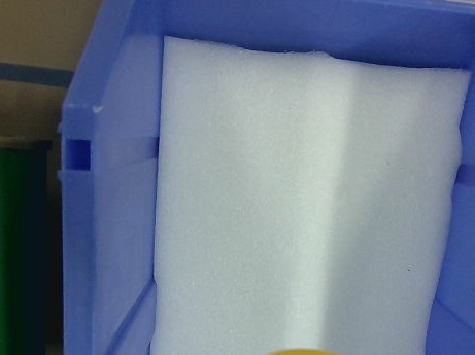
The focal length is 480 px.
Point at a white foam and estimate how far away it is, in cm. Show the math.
Position in the image: (307, 166)
Edges: (156, 250), (436, 279)
Apparent span = √((436 − 156)² + (279 − 250)²) = 281 px
Real span ≈ 17.0 cm
Distance = focal length × real span / apparent span = 480 × 17.0 / 281 = 29.0 cm
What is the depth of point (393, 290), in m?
0.295
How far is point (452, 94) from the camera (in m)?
0.271
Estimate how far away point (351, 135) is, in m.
0.272
